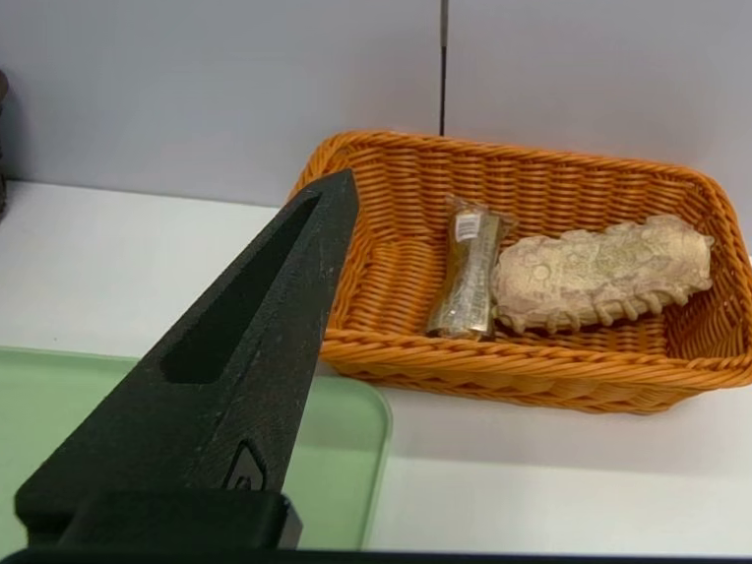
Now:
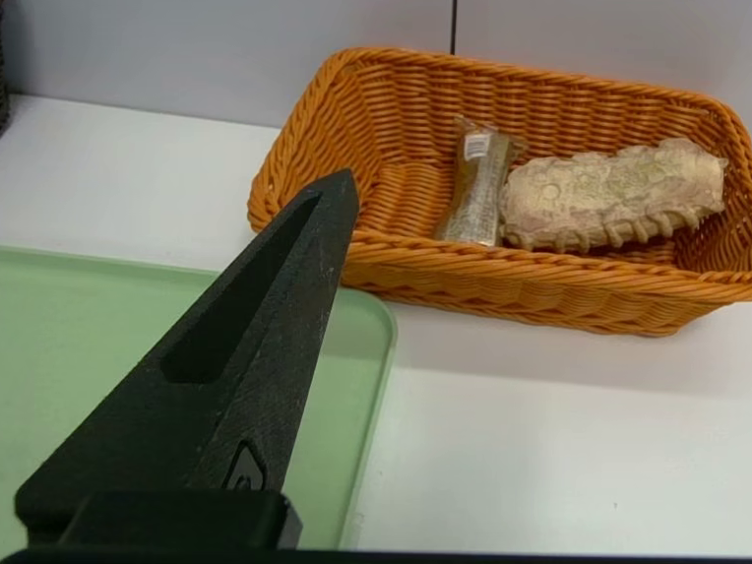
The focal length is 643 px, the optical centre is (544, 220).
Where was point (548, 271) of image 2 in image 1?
[540, 365]
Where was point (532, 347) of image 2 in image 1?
[526, 430]
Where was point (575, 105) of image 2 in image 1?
[563, 182]
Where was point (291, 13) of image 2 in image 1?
[284, 101]
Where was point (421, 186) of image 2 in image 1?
[414, 265]
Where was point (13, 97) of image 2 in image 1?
[10, 185]
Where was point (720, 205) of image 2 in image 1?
[707, 282]
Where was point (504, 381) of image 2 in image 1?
[499, 467]
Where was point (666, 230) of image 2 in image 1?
[655, 308]
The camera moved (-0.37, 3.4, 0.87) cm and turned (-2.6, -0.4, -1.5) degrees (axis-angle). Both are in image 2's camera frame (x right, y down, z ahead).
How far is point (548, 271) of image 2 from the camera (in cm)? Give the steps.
Match in image 1: (540, 365)
Lens distortion: small
Without the rotation = (540, 365) rotated by (2.6, 0.4, 1.5) degrees = (541, 335)
Parallax in y = 335 - 271 = 64 px
Pixels from centre = 335 - 220 = 115 px
Depth = (focal length * move down - pixels from centre * move ahead) / parallax = (643 * 3.4 - 115 * 0.87) / 64 = (2186.2 - 100.05) / 64 = 2086.15 / 64 = 32.6 cm
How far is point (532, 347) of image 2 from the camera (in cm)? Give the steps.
Match in image 1: (526, 430)
Lens distortion: small
Without the rotation = (526, 430) rotated by (2.6, 0.4, 1.5) degrees = (526, 398)
Parallax in y = 398 - 347 = 51 px
Pixels from centre = 398 - 220 = 178 px
Depth = (focal length * move down - pixels from centre * move ahead) / parallax = (643 * 3.4 - 178 * 0.87) / 51 = (2186.2 - 154.86) / 51 = 2031.34 / 51 = 39.8 cm
